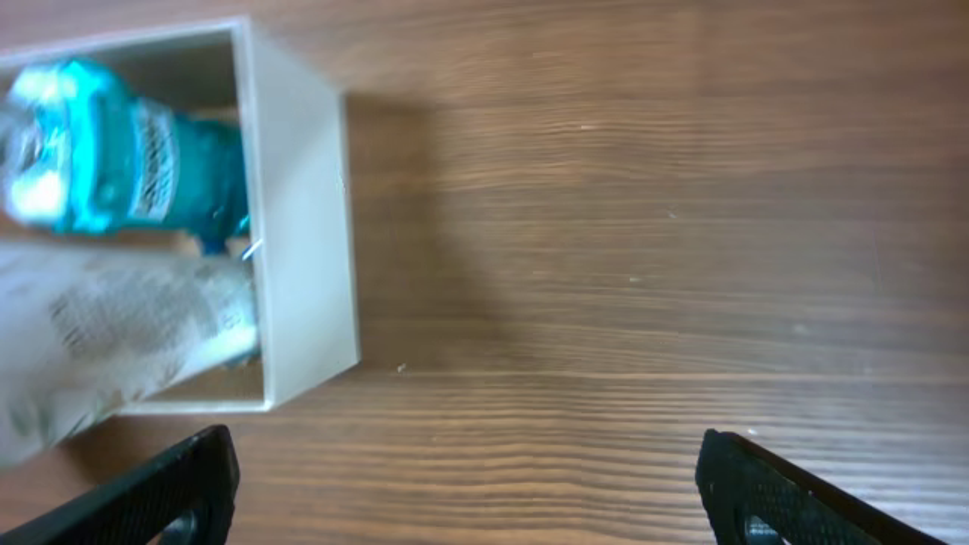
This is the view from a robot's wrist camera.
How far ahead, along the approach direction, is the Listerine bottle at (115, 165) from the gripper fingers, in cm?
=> ~15 cm
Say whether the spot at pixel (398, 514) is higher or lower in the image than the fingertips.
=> lower
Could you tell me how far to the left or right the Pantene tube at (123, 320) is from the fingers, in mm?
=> 133 mm to the left
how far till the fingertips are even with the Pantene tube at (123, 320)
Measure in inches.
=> ~3 in
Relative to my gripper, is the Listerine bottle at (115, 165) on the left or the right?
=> left
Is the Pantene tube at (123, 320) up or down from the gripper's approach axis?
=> down
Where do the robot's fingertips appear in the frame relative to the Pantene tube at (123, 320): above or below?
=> below
